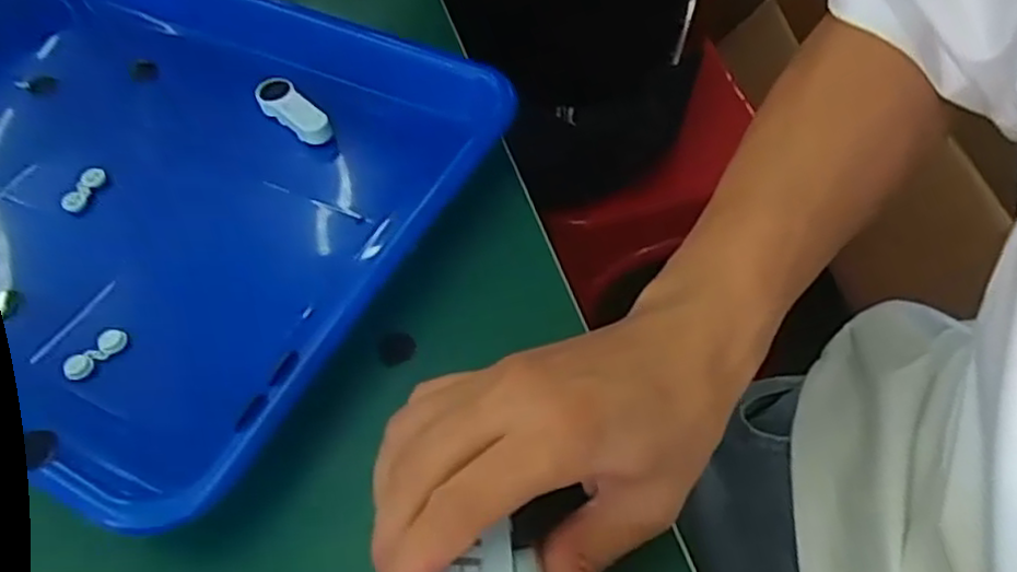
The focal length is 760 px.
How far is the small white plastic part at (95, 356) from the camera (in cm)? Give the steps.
Edges: (64, 377), (126, 332)
Real span ≈ 3.0 cm
Span in pixels = √((126 − 64)² + (377 − 332)²) = 77 px
Distance = focal length × real span / span in pixels = 760 × 3.0 / 77 = 29.6 cm
